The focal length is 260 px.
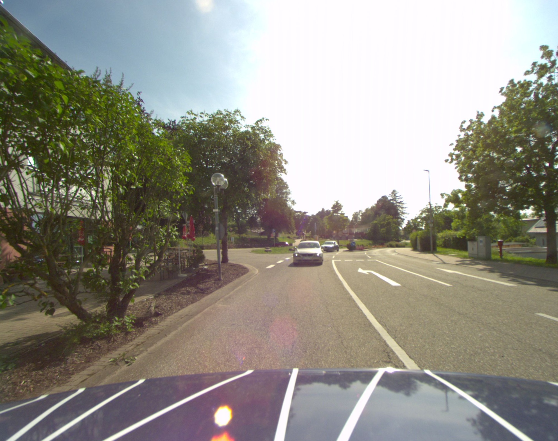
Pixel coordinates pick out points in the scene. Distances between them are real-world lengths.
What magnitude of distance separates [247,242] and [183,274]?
142ft

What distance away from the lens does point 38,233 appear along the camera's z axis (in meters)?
3.00

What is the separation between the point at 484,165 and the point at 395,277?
30.5 ft

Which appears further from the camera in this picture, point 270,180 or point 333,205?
point 333,205

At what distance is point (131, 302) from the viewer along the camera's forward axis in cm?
419

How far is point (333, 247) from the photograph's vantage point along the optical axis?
105 feet

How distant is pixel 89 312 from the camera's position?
12.8 ft

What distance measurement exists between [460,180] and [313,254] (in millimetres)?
11646

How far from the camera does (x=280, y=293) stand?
776 centimetres

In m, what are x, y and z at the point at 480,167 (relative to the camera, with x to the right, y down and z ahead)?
(10.44, -2.72, 12.80)

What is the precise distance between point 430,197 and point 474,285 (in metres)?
16.8

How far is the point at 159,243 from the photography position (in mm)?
4903

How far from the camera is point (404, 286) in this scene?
7.97 m

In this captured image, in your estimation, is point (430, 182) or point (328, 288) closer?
point (328, 288)

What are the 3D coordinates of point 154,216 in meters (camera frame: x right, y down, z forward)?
(-2.06, -0.06, 4.45)

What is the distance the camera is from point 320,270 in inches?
509

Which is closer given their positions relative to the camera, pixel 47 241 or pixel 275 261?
pixel 47 241

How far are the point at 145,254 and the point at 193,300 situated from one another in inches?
87.0

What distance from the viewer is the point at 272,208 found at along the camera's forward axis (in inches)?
2547

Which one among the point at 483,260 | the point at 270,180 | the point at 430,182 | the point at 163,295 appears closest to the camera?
the point at 163,295

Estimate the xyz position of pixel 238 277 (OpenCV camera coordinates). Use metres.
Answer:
(-1.65, 2.38, 10.55)

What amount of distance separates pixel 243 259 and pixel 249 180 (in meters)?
10.0

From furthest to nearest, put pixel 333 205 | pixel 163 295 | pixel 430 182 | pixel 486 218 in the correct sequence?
pixel 333 205 → pixel 430 182 → pixel 486 218 → pixel 163 295
